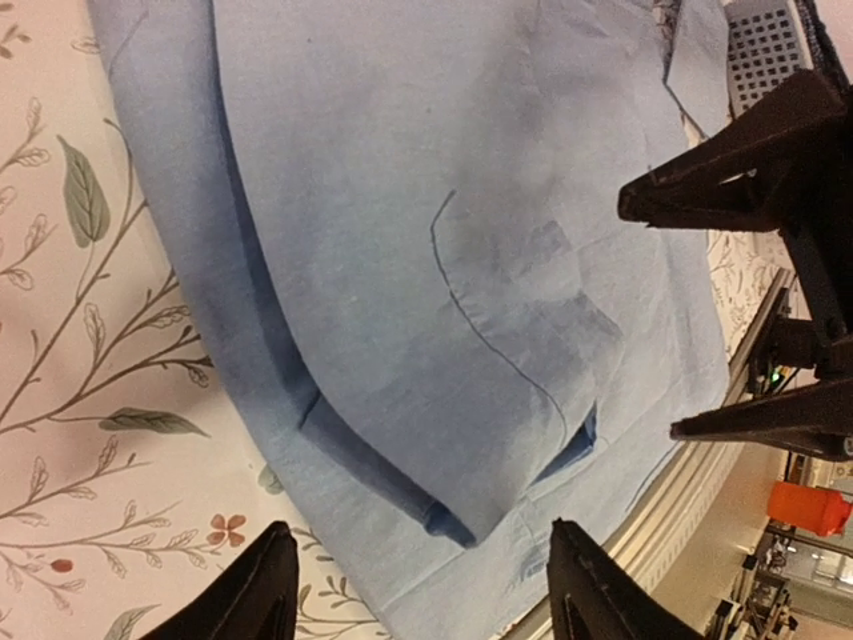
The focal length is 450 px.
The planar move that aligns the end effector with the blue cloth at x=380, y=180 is 14mm left and 65mm up.
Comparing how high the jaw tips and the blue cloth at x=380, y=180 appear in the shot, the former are lower.
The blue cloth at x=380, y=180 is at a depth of 142mm.
